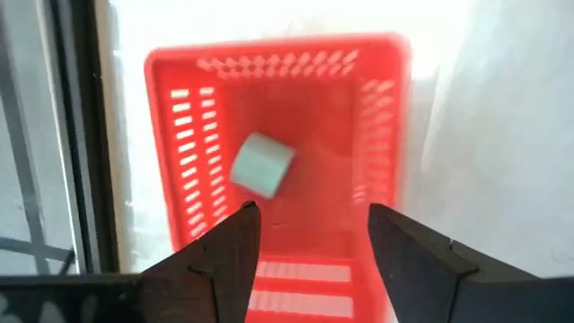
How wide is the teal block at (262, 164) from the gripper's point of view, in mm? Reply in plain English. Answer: Edge to edge, the teal block at (262, 164) spans 31 millimetres.
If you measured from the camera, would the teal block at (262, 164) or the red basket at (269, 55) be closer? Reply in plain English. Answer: Between the teal block at (262, 164) and the red basket at (269, 55), the one that comes first in depth is the red basket.
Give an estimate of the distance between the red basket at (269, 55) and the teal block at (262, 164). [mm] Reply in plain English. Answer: The distance separating the red basket at (269, 55) and the teal block at (262, 164) is roughly 70 millimetres.
